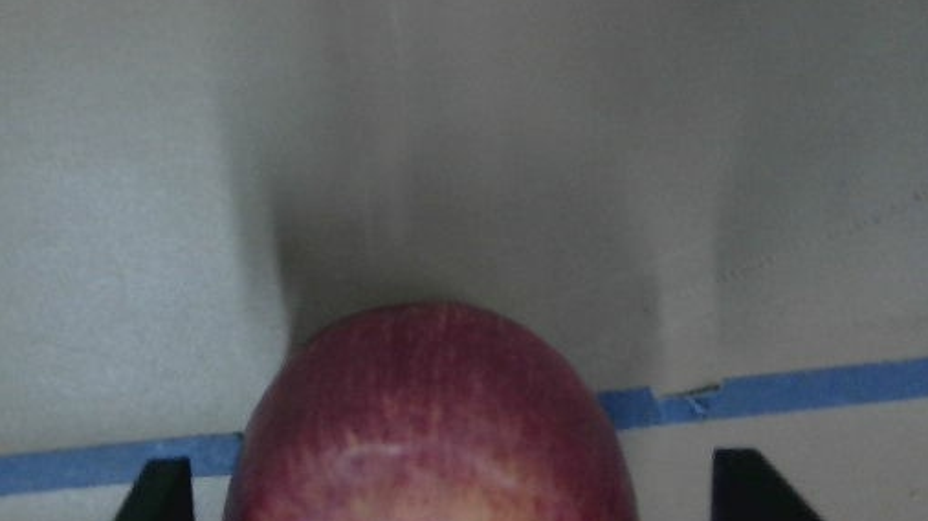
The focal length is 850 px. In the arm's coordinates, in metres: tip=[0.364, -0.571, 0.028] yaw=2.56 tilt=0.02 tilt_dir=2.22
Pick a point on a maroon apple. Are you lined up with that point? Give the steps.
Maroon apple: at (430, 463)
Spot straight below the gripper: (446, 472)
Offset right in the picture ≈ -0.005 m
Offset up in the picture ≈ 0.015 m
Picture right, in the arm's axes = (cos(yaw), sin(yaw)) = (cos(2.56), sin(2.56)) = (-0.836, 0.549)
Picture up, in the arm's axes = (-sin(yaw), cos(yaw)) = (-0.549, -0.836)
Move = offset right × picture right + offset up × picture up = -0.005 × (-0.836, 0.549) + 0.015 × (-0.549, -0.836) = (-0.004, -0.015) m
New position = tip + move = (0.364, -0.571) + (-0.004, -0.015) = (0.360, -0.586) m
Distance to move = √((-0.004)² + (-0.015)²) = 0.016 m
Lined up (within 0.02 m)? 0.016 < 0.02, so yes
